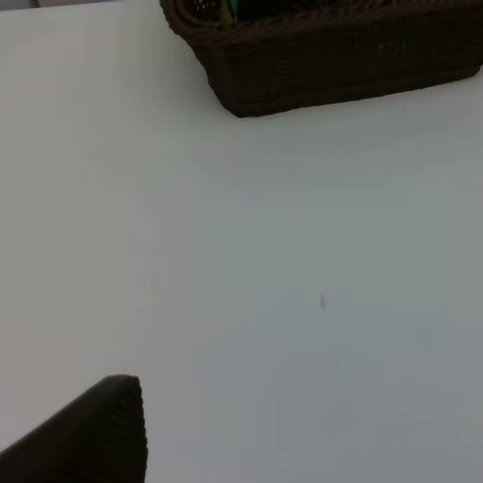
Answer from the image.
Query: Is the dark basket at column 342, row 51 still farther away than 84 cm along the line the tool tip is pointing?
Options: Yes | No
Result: No
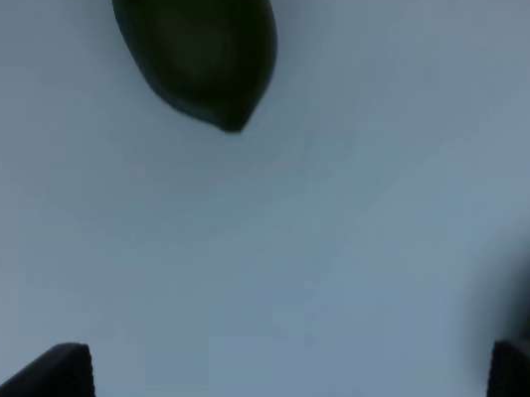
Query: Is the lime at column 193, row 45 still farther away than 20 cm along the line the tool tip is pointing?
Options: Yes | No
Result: No
